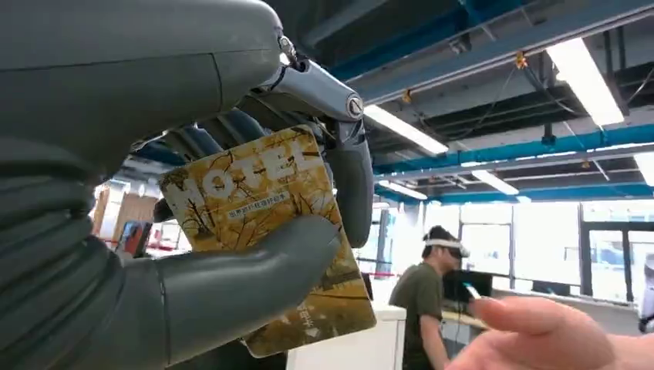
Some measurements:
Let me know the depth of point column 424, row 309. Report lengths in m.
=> That's 1.563 m.
